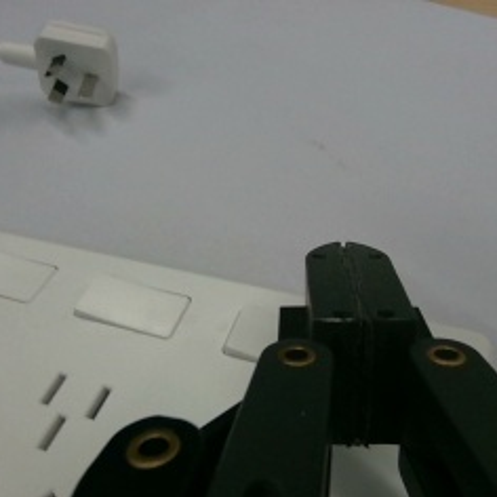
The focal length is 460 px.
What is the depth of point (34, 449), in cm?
9.9
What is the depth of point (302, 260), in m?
0.163
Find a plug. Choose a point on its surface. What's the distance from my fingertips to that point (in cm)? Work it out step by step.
Where the fingertips would meet: pixel (338, 279), depth ≈ 11.2 cm
Plug: pixel (74, 47), depth ≈ 21.8 cm
Ahead = object depth − fingertip depth = 21.8 − 11.2 = 10.6 cm
Right of the fingertips ≈ -11.8 cm
Down from the fingertips ≈ -10.5 cm
Straight-line distance = √(ahead² + right² + down²) = √(10.6² + (-11.8)² + (-10.5)²) = 19.0 cm
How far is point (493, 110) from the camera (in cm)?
22.0
